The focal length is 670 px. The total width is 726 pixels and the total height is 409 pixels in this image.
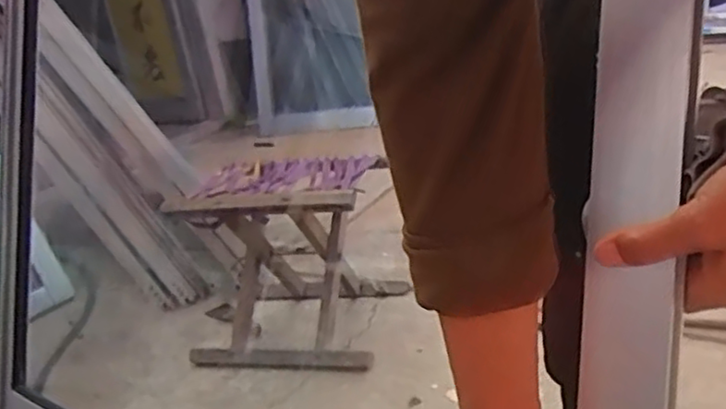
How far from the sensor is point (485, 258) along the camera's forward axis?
0.341 metres

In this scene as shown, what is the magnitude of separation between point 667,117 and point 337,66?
2456 millimetres

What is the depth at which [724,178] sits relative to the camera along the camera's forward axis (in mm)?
340

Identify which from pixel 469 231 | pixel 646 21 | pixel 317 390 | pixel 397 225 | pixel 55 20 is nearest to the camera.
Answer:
pixel 469 231

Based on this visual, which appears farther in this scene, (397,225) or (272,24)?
(272,24)

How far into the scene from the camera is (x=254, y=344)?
1096mm

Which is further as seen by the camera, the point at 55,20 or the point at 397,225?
the point at 397,225

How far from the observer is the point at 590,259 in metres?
0.396

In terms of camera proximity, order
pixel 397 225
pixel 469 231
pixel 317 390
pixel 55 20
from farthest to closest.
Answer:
pixel 397 225
pixel 55 20
pixel 317 390
pixel 469 231

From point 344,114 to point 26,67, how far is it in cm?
186.0

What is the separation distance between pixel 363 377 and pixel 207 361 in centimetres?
25.2

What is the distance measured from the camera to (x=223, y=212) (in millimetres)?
970

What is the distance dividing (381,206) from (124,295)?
22.14 inches

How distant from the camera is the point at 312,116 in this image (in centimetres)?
267.6

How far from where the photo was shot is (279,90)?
2598mm

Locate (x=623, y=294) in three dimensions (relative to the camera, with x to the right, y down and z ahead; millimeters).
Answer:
(150, 52, 386)

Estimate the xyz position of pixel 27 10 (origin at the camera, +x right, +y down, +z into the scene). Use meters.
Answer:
(-0.465, -0.269, 0.940)

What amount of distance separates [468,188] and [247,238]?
77.3cm

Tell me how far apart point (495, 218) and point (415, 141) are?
0.186ft

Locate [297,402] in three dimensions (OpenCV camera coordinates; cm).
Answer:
(-8.7, 26.5, 90.6)

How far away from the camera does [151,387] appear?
3.377 feet

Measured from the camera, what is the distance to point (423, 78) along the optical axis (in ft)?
1.055

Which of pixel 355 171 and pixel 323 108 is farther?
pixel 323 108
